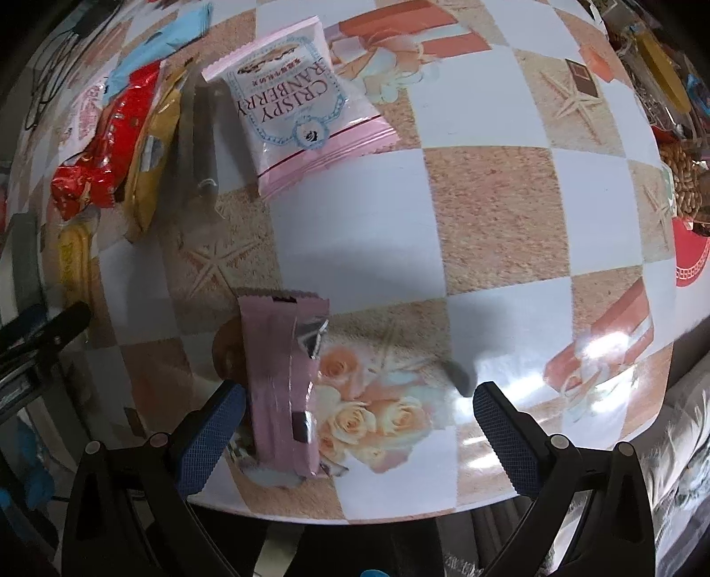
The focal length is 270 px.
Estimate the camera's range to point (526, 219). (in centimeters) Depth: 10.8cm.
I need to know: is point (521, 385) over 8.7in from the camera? No.
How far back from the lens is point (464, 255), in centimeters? Point (464, 255) sits about 11.5cm away.
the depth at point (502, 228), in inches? The camera is 4.3in from point (502, 228).
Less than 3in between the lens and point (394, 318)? No.
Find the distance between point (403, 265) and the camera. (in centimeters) Roughly 11.8cm.
